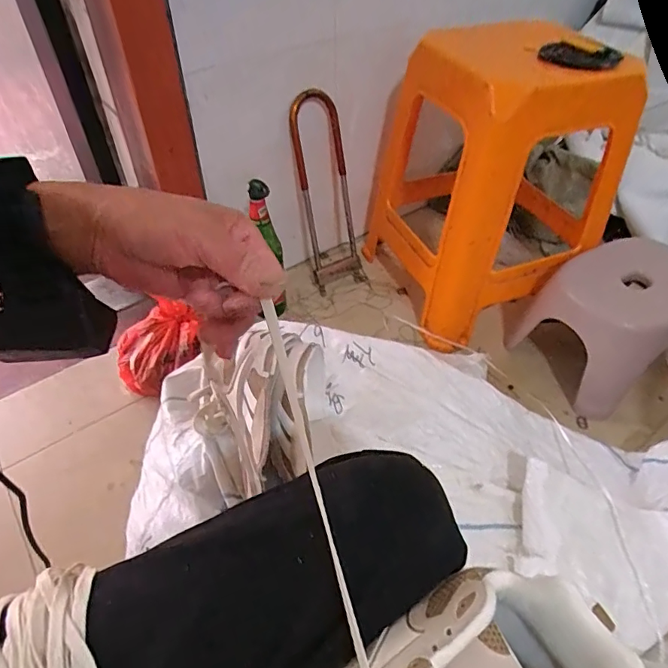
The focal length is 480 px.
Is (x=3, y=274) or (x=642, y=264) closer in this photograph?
(x=3, y=274)

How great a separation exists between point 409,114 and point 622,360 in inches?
22.84

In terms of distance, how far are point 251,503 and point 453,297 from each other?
634 millimetres

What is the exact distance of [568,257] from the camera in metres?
0.890

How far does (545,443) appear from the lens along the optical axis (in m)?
0.758

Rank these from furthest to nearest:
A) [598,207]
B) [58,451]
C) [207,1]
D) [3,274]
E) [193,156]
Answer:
[193,156], [598,207], [58,451], [207,1], [3,274]

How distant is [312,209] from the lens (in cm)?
106.3

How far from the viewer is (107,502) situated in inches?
28.11

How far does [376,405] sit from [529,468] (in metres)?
0.229

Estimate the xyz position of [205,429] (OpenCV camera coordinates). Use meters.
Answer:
(-0.170, 0.126, 0.643)

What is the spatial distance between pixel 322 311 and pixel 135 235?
737mm

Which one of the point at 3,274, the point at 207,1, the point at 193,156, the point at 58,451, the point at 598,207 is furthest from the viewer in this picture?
the point at 193,156

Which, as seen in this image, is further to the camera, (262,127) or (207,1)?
(262,127)

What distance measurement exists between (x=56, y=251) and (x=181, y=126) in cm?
72.5

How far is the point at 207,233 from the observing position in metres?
0.257

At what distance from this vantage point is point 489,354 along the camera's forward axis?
0.893 m

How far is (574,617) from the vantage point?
0.290 meters

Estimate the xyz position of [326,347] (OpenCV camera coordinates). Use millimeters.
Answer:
(-11, 22, 774)

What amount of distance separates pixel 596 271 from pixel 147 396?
0.794m

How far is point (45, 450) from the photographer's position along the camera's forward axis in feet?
2.478

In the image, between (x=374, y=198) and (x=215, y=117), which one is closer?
(x=215, y=117)

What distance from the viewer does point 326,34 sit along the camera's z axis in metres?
0.832

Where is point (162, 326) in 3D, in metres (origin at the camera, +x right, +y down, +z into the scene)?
(-0.292, -0.013, 0.823)
